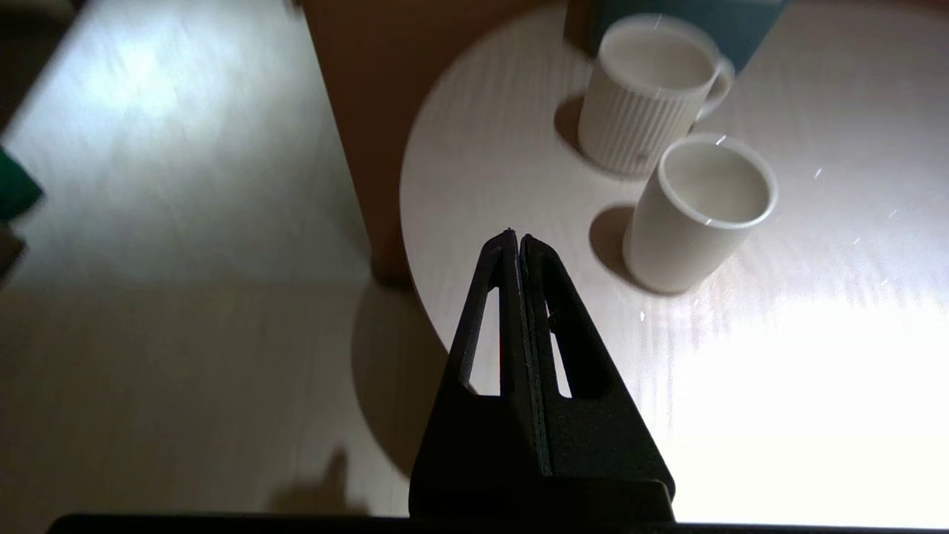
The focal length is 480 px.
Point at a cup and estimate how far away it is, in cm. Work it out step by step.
Pixel: (697, 215)
Opposite edges: (630, 271), (751, 148)
Size in pixels = sqrt((751 - 630)^2 + (271 - 148)^2) = 173 px
True size: about 11.6 cm
Distance from the camera = focal length * true size / size in pixels = 480 * 11.6 / 173 = 32.2 cm
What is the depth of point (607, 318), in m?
0.364
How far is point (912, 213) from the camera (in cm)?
42.0
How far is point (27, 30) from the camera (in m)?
1.532
